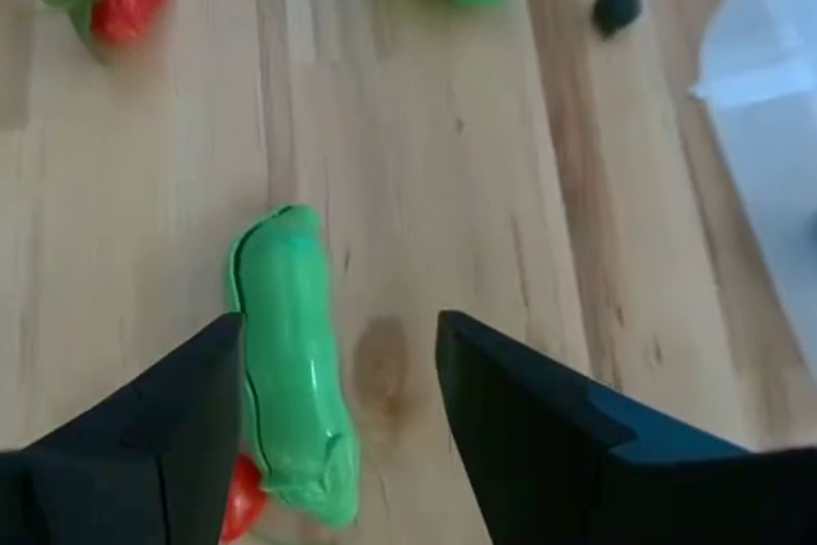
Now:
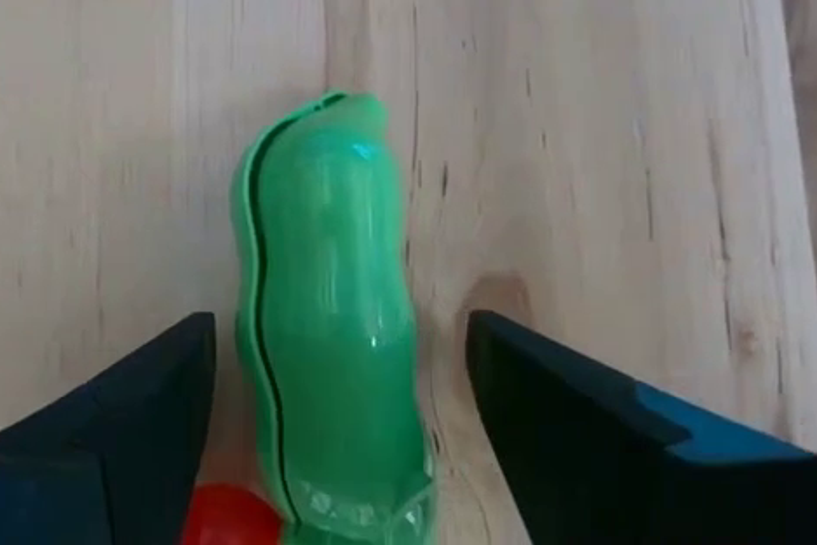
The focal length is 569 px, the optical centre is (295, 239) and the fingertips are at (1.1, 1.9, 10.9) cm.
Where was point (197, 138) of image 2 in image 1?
[184, 243]
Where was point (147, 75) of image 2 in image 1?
[152, 201]
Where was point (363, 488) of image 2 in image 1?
[310, 448]
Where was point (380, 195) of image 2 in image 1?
[315, 271]
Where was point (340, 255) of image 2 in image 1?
[292, 309]
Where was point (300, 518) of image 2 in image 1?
[271, 467]
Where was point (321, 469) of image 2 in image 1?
[286, 439]
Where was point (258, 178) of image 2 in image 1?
[240, 262]
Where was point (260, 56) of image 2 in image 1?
[226, 184]
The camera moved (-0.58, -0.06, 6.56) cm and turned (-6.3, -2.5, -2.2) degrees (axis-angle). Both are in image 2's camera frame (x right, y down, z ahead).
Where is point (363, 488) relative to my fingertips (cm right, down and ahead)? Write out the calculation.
Same point in image 1: (310, 448)
Lens distortion: small
With the camera's turn undone = (310, 448) rotated by (6.3, 2.5, 2.2) degrees = (327, 381)
Disparity in y = 381 − 488 = -107 px
Pixels from centre = 381 − 239 = 142 px
Depth = (focal length × move down − pixels from centre × move ahead) ÷ disparity = (569 × (-0.06) − 142 × 6.56) ÷ (-107) = (-34.14 − 931.52) ÷ (-107) = -965.66 ÷ (-107) = 9.0 cm
Right of the camera = (x − centre x) × depth ÷ focal length = (363 − 295) × 9.0 ÷ 569 = 1.1 cm
Down from the camera = (y − centre y) × depth ÷ focal length = (488 − 239) × 9.0 ÷ 569 = 3.9 cm
Offset = (right, down, depth) − fingertips = (1.1, 3.9, 9.0) − (1.1, 1.9, 10.9) = (0.0, 2.0, -1.9) cm
Between the fingers? maybe
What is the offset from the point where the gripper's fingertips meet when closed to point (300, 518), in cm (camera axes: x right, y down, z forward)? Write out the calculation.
Same point in image 1: (271, 467)
Lens distortion: small
With the camera's turn undone = (271, 467) rotated by (6.3, 2.5, 2.2) degrees = (289, 396)
Disparity in y = 396 − 518 = -122 px
Pixels from centre = 396 − 239 = 157 px
Depth = (focal length × move down − pixels from centre × move ahead) ÷ disparity = (569 × (-0.06) − 157 × 6.56) ÷ (-122) = (-34.14 − 1029.92) ÷ (-122) = -1064.06 ÷ (-122) = 8.7 cm
Right of the camera = (x − centre x) × depth ÷ focal length = (300 − 295) × 8.7 ÷ 569 = 0.1 cm
Down from the camera = (y − centre y) × depth ÷ focal length = (518 − 239) × 8.7 ÷ 569 = 4.3 cm
Offset = (right, down, depth) − fingertips = (0.1, 4.3, 8.7) − (1.1, 1.9, 10.9) = (-1.0, 2.4, -2.2) cm
Between the fingers? maybe
